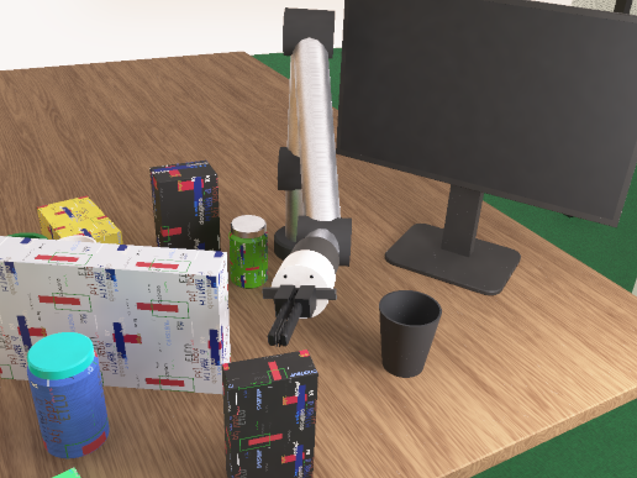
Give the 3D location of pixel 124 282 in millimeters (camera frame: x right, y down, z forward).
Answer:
(-234, 52, 808)

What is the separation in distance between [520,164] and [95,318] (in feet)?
2.259

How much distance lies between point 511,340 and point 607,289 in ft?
0.851

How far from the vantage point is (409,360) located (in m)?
0.907

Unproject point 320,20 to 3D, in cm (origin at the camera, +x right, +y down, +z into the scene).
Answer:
(0.3, -34.6, 105.6)

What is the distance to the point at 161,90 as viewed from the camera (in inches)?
78.71

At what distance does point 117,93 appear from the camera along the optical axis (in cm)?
196.0

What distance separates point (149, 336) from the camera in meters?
0.847

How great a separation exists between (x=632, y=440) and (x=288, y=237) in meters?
1.412

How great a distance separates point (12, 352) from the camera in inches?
34.46

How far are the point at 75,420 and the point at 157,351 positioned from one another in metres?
0.137

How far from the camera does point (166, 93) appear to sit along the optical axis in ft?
6.500

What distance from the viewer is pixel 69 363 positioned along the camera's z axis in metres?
0.727

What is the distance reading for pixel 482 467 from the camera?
32.22 inches

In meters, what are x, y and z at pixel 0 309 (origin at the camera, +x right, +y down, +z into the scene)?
(-0.397, 0.088, 0.841)

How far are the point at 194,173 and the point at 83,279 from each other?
33.4cm

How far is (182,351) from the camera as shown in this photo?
0.855 metres
